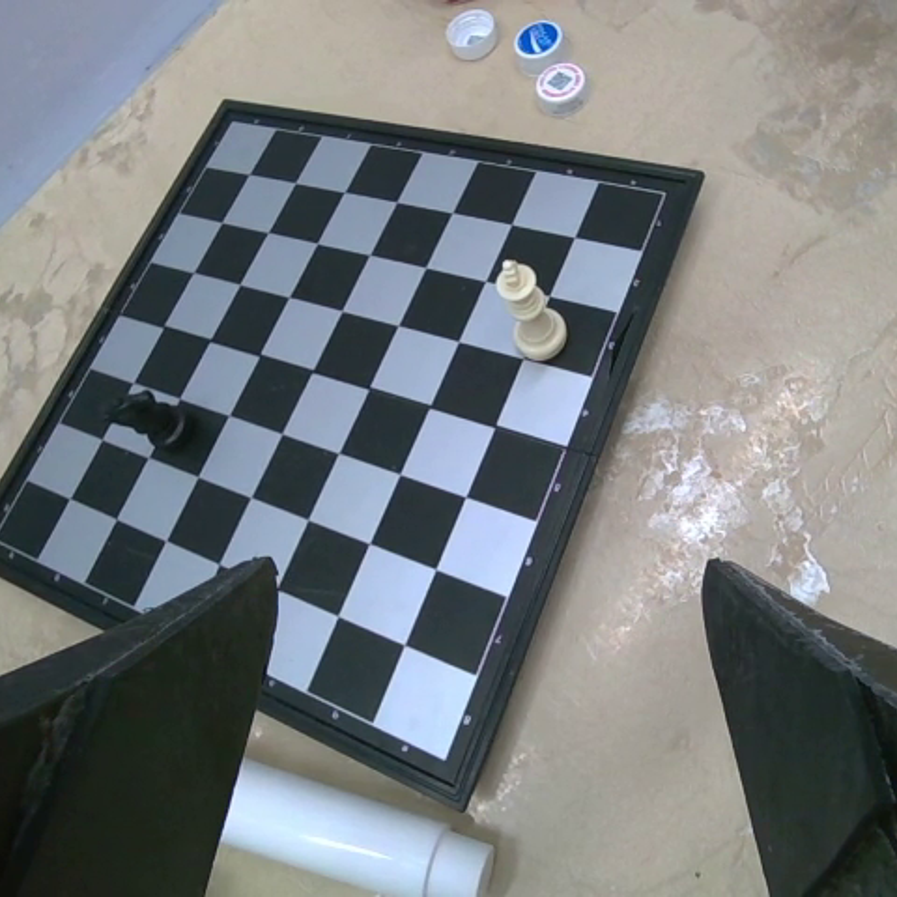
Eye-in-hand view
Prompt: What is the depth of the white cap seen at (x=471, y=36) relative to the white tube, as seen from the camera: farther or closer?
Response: Farther.

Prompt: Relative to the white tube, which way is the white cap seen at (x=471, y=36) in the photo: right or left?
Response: Right.

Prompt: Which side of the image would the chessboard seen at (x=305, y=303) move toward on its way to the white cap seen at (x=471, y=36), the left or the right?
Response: Right.

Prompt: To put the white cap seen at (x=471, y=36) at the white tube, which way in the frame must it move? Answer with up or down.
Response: Down.

